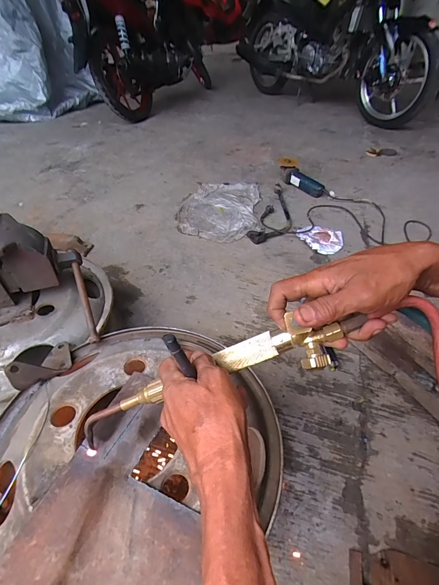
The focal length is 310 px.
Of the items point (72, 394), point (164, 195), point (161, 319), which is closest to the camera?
point (72, 394)

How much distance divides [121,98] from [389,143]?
2.041 meters

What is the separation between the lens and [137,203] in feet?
4.715

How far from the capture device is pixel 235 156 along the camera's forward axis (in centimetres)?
193.8

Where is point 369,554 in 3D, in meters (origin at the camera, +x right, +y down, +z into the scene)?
(0.244, 0.426, 0.502)

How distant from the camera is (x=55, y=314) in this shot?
63.1 centimetres

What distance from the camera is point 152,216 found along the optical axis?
1.355 metres

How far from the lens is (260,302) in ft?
3.086

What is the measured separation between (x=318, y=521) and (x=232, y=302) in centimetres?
56.3

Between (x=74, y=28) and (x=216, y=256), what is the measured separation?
2.217 metres

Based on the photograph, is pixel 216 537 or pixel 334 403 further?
pixel 334 403

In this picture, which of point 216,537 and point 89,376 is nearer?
point 216,537

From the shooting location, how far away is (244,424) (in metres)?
0.245

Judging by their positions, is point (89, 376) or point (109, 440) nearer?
point (109, 440)

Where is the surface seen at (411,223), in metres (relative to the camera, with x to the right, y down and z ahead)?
(0.811, -0.293, 1.304)

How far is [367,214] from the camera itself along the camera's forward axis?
1.354 meters

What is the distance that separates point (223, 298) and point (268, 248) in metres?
0.319

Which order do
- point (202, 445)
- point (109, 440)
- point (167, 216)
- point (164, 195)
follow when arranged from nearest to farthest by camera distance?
point (202, 445) < point (109, 440) < point (167, 216) < point (164, 195)

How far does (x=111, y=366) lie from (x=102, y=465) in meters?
0.159

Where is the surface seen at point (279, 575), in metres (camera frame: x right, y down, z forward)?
(0.095, 0.446, 0.487)

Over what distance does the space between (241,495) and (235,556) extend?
0.105 feet

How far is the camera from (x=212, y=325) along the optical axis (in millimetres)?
873

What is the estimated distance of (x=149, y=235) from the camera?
4.073 ft
